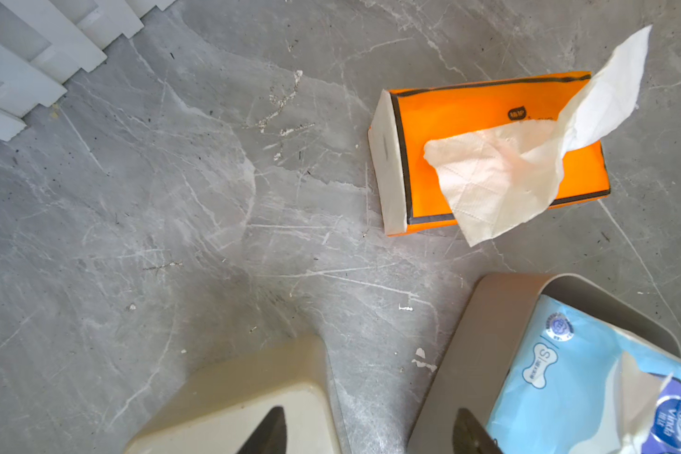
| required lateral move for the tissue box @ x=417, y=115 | right |
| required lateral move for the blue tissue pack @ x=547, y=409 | right |
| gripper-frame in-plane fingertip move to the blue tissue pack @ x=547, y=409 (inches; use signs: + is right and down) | [4.2, 2.8] |
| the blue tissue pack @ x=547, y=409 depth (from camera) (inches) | 7.1 |
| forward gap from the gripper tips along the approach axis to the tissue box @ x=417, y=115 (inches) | 5.9 |
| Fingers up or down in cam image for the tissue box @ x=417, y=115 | up |
